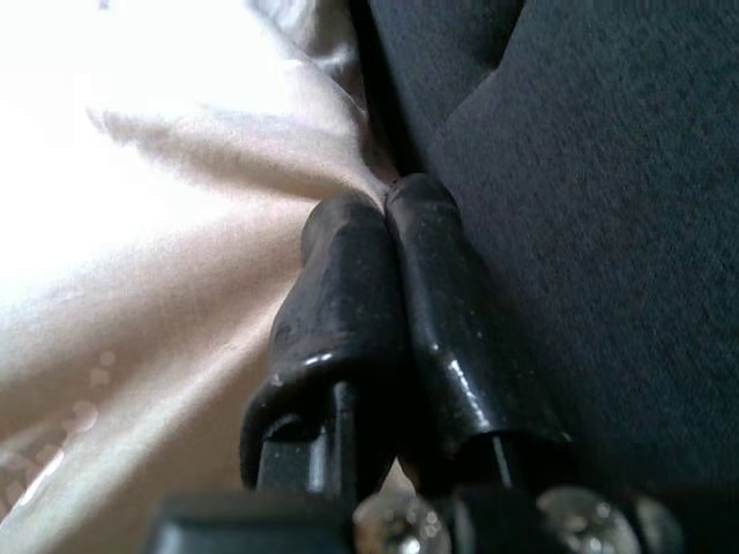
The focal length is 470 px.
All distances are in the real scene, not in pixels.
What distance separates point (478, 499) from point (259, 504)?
0.027 meters

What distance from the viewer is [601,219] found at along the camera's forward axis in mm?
119

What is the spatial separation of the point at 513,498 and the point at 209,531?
3.6cm

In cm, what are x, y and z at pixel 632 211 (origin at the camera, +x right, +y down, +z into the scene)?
(6.4, -1.5, 11.3)

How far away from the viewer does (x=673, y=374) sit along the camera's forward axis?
0.111 m

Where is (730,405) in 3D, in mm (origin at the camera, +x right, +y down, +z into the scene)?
(80, 30, 103)

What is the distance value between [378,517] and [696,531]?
3.6 cm

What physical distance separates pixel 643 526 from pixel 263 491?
1.76 inches

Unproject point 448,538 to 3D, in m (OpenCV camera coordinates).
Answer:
(0.009, 0.032, 0.055)

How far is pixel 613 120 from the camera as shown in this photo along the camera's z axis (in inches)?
4.43

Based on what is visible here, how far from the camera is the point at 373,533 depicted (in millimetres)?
53

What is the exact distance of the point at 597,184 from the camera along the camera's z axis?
118mm

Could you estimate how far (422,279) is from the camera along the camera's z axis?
0.065 meters

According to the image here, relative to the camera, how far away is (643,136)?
0.108m

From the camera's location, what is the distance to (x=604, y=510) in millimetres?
56

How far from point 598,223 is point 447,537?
9.3cm

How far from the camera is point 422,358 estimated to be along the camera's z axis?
62 mm
